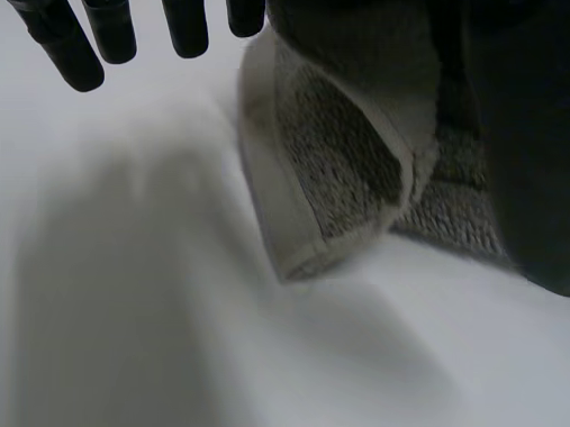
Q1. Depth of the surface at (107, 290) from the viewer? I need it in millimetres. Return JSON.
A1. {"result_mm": 224}

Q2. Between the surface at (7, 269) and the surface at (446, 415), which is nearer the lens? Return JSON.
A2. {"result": "surface at (446, 415)"}

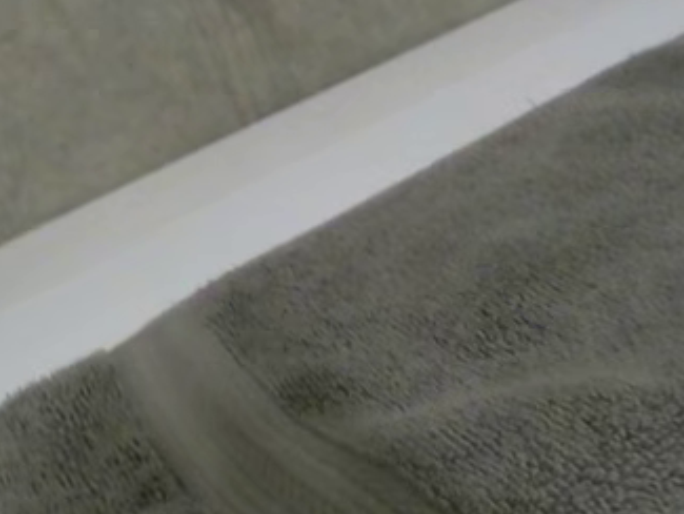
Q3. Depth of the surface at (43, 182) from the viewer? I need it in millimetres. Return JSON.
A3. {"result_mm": 631}

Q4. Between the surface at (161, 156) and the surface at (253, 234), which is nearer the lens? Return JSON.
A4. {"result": "surface at (253, 234)"}

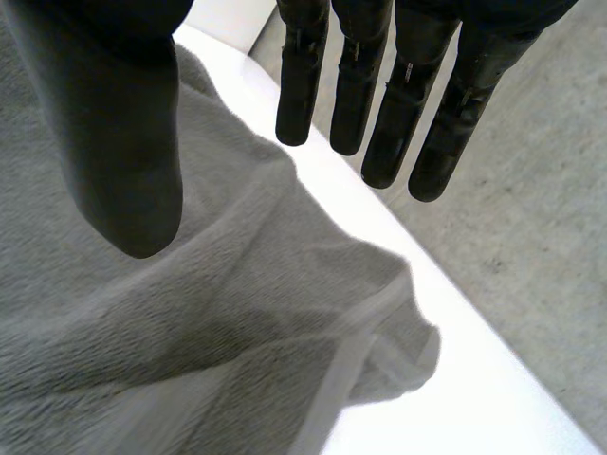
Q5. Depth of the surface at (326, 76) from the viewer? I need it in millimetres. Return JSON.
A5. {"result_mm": 824}

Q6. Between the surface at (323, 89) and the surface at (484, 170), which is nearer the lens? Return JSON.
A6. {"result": "surface at (484, 170)"}

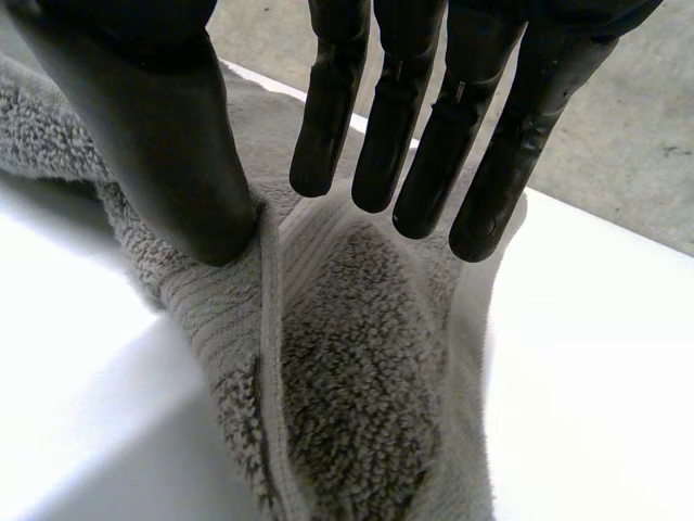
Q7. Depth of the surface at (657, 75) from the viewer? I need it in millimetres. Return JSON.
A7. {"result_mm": 505}

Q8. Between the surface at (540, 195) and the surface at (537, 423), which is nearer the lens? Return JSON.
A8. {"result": "surface at (537, 423)"}

